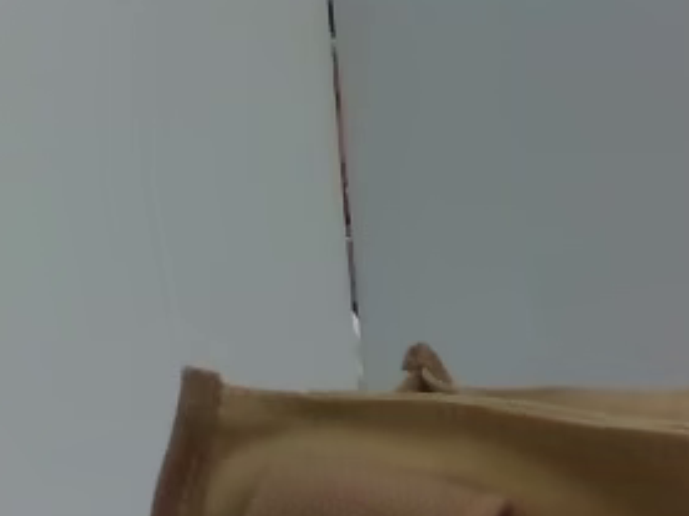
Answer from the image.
<question>I need to know: is the spot at (107,450) over 41 cm from the camera? (Y/N)</question>
<answer>Y</answer>
<question>Let me check the distance from the spot at (418,99) to the spot at (233,40).</question>
<answer>13.8 cm</answer>
<question>For this image, determine the depth of the spot at (233,40).</question>
<answer>101.9 cm</answer>
<question>Where along the depth axis is the spot at (413,18), counting from the camera?</question>
<answer>97.8 cm</answer>
<question>From the camera, how far is the spot at (67,275)?</question>
<answer>97.0 cm</answer>
